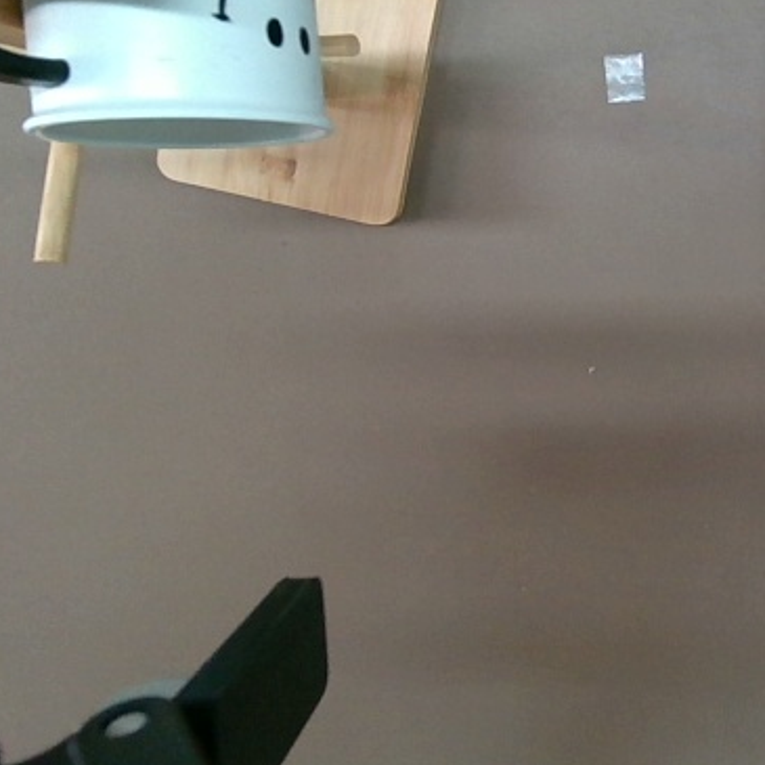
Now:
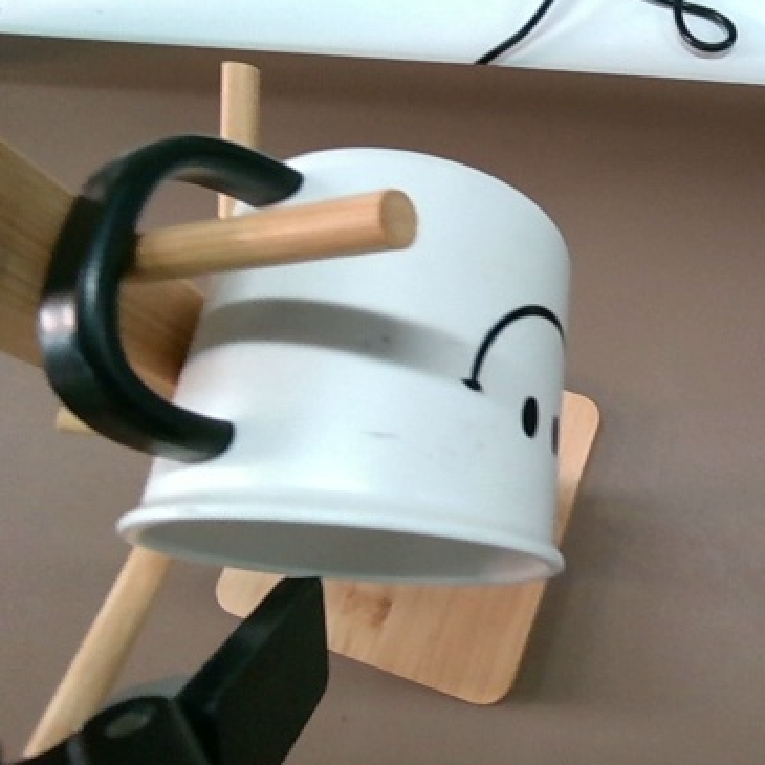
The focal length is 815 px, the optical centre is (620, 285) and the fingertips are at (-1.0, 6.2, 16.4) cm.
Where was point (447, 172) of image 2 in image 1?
out of view
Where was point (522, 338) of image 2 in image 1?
out of view
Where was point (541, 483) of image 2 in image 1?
[298, 75]
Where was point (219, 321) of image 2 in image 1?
out of view
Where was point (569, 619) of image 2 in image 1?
[438, 159]
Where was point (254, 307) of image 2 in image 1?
out of view
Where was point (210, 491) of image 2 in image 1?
[69, 104]
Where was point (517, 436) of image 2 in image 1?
[265, 47]
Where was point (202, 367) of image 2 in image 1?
[33, 21]
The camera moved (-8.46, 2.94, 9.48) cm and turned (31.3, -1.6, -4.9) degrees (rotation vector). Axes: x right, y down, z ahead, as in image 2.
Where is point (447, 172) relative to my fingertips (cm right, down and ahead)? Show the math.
Match in image 1: out of view, so can't triangulate
Estimated depth ≈ 18.9 cm
Right of the camera = (x - centre x) × depth / focal length = (447 - 620) × 18.9 / 815 = -4.0 cm
Down from the camera = (y - centre y) × depth / focal length = (172 - 285) × 18.9 / 815 = -2.6 cm
From the fingertips = (right, down, depth) - fingertips = (-4.0, -2.6, 18.9) - (-1.0, 6.2, 16.4) = (-3.0, -8.8, 2.5) cm
Would closing now pinch that exact spot? no
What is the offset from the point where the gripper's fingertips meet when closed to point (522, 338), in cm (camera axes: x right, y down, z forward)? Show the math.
Match in image 1: out of view, so can't triangulate
Estimated depth ≈ 18.5 cm
Right of the camera = (x - centre x) × depth / focal length = (522 - 620) × 18.5 / 815 = -2.2 cm
Down from the camera = (y - centre y) × depth / focal length = (338 - 285) × 18.5 / 815 = 1.2 cm
From the fingertips = (right, down, depth) - fingertips = (-2.2, 1.2, 18.5) - (-1.0, 6.2, 16.4) = (-1.2, -5.0, 2.1) cm
Would closing now pinch that exact spot? no
